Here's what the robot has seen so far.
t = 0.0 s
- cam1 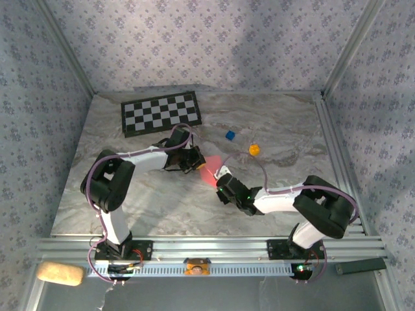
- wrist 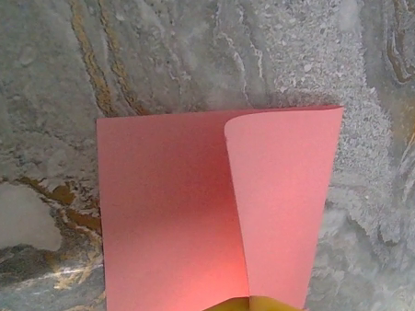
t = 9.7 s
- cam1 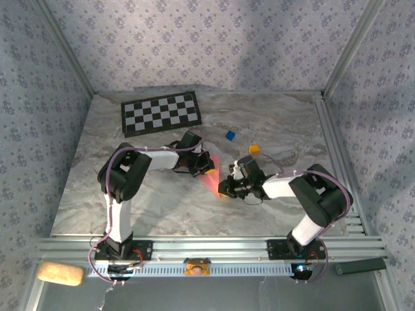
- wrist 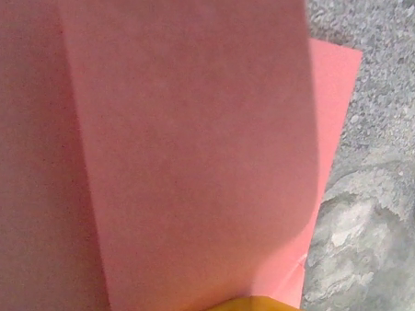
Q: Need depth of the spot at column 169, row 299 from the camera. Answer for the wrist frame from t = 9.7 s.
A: 69mm, roughly.
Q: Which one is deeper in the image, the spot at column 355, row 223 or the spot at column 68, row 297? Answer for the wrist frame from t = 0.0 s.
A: It's the spot at column 355, row 223.
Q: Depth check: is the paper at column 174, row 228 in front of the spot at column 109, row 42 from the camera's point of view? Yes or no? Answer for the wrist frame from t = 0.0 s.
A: no
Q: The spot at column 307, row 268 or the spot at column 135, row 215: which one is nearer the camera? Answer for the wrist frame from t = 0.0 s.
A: Should be the spot at column 135, row 215.
